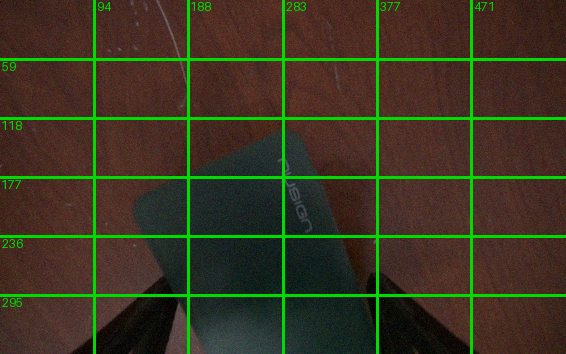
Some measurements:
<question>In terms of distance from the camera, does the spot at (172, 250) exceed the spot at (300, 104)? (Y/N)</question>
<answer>N</answer>
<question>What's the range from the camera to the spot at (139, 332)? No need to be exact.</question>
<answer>approximately 7 cm</answer>
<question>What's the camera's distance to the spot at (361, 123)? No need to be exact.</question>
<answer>approximately 9 cm</answer>
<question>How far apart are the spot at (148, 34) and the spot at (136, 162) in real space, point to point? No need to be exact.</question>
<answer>approximately 6 cm</answer>
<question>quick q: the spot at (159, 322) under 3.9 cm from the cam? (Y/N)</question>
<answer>N</answer>
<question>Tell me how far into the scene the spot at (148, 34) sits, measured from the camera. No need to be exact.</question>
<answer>approximately 9 cm</answer>
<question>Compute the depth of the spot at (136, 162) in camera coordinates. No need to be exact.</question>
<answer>approximately 10 cm</answer>
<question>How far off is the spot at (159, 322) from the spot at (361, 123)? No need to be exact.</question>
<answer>approximately 12 cm</answer>
